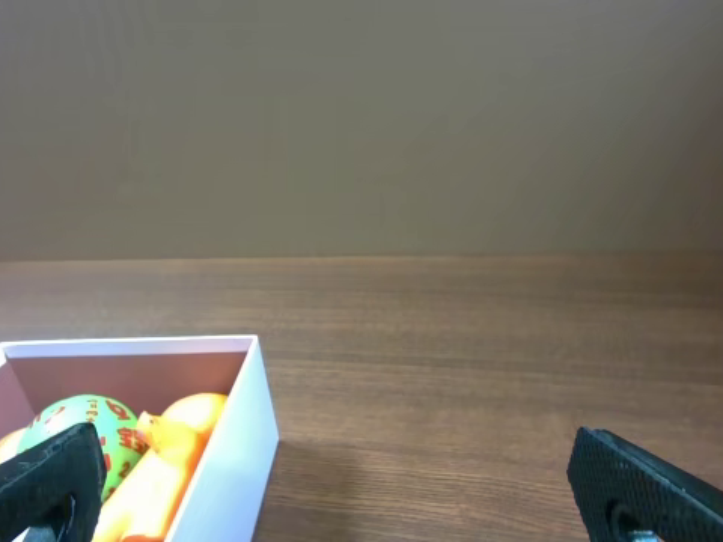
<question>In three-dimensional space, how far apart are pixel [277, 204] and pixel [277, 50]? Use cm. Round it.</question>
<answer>19</answer>
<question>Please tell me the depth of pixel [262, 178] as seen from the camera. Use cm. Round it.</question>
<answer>63</answer>
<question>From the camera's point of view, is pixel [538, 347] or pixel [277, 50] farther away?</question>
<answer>pixel [277, 50]</answer>
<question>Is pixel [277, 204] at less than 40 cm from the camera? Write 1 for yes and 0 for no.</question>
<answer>0</answer>
